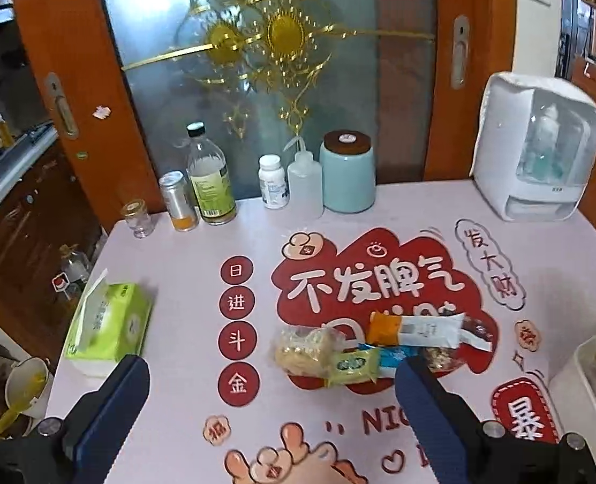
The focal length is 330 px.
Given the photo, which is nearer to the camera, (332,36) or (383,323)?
(383,323)

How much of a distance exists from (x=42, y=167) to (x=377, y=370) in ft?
5.408

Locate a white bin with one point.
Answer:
(592, 372)

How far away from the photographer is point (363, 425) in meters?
0.342

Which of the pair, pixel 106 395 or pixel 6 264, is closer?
pixel 106 395

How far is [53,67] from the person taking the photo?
1.444 feet

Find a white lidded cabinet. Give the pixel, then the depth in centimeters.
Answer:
(538, 158), 51.4 centimeters

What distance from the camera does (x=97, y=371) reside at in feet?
1.227

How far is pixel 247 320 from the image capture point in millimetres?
464

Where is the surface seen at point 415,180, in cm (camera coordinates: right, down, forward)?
(28.3, -15.1, 75.0)

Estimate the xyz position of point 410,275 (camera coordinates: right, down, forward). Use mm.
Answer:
(182, 52, 509)

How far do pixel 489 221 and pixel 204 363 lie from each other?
59.4 cm

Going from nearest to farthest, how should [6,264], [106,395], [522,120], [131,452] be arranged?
[106,395] < [131,452] < [522,120] < [6,264]

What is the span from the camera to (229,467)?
1.010 ft

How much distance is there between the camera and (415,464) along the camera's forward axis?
0.298 m

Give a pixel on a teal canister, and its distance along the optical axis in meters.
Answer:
(348, 171), 0.569 meters

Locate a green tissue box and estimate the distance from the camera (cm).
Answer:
(109, 325), 38.1 cm

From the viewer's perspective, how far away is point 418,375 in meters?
0.097

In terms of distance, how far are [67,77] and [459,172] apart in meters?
0.873

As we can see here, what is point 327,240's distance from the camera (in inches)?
22.89

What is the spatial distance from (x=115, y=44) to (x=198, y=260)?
0.439m
